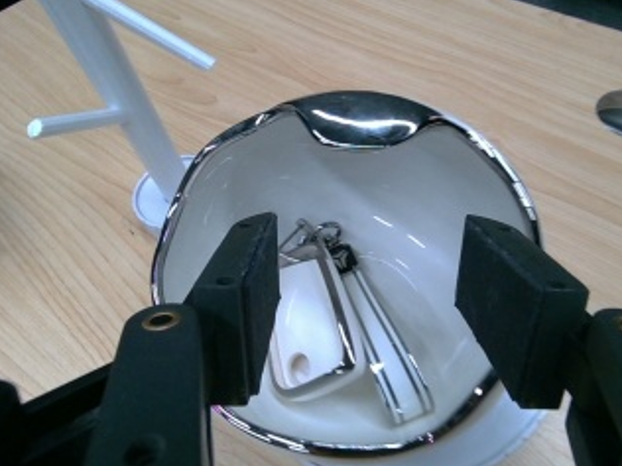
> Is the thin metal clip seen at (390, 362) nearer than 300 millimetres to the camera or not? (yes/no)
Yes
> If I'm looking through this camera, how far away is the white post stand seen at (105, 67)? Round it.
7 inches
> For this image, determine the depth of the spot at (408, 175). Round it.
7 inches
